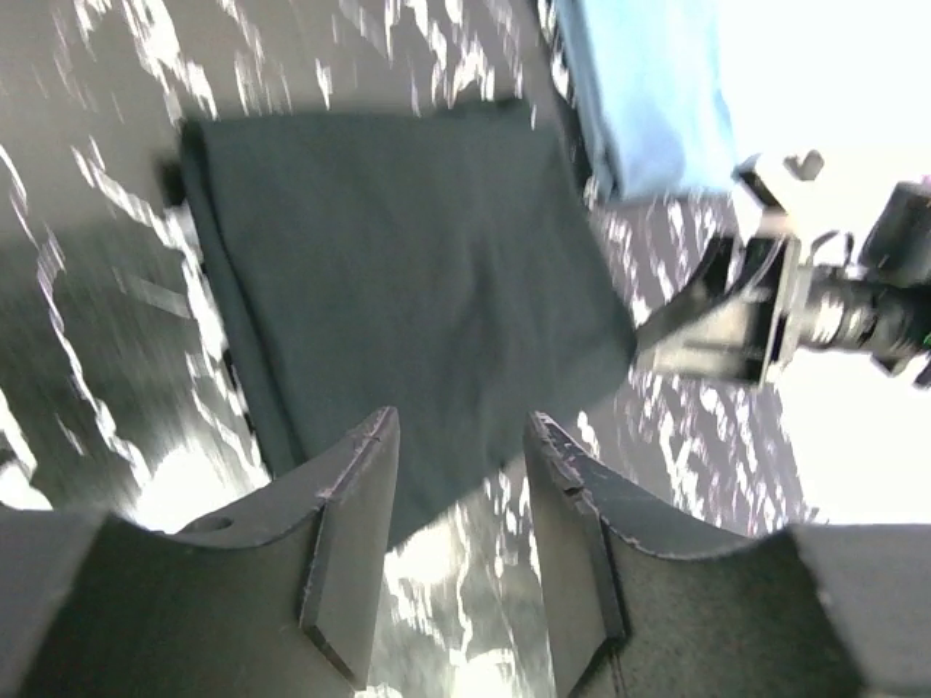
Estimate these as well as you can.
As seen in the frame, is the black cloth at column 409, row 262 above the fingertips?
yes
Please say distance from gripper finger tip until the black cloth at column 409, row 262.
18.3cm
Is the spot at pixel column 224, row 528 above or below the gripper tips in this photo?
below
